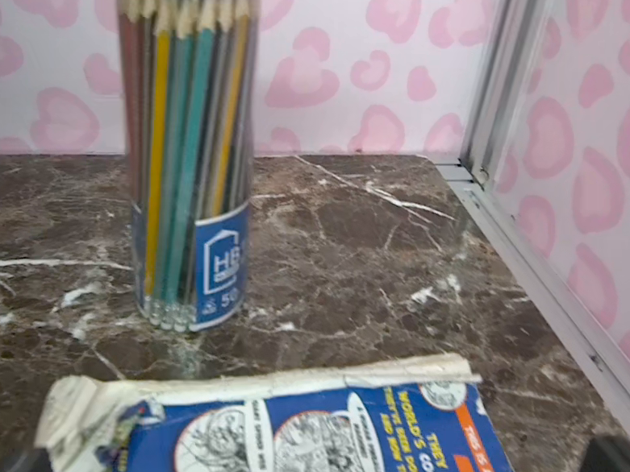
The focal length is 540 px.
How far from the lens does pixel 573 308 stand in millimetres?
429

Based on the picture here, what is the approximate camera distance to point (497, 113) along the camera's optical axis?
54.0 cm

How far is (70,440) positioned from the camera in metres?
0.222

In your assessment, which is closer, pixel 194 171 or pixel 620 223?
pixel 194 171

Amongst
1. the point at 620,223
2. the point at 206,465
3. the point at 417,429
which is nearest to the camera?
the point at 206,465

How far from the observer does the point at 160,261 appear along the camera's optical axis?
0.972 ft

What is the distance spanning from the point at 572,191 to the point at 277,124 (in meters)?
0.273

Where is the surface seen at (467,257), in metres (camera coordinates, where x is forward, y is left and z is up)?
(0.410, -0.113, -0.013)

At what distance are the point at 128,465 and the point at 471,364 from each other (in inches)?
7.70

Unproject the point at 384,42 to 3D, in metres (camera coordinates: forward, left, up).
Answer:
(0.502, -0.066, 0.173)

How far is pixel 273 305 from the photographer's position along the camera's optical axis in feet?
1.136

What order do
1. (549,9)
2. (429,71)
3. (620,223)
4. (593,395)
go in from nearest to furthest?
(593,395), (620,223), (549,9), (429,71)

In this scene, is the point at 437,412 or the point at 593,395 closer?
the point at 437,412

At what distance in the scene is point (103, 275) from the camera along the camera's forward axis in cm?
35.1

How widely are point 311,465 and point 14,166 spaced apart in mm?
346

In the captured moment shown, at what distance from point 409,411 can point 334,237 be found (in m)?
0.171

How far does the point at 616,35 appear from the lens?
0.411m

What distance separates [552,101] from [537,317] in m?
0.215

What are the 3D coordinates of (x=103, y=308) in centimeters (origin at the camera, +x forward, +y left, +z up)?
(32.8, 12.6, -3.9)

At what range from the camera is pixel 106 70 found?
0.464 meters

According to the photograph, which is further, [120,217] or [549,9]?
[549,9]

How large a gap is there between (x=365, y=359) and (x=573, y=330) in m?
0.158

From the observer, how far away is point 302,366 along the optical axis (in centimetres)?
31.2
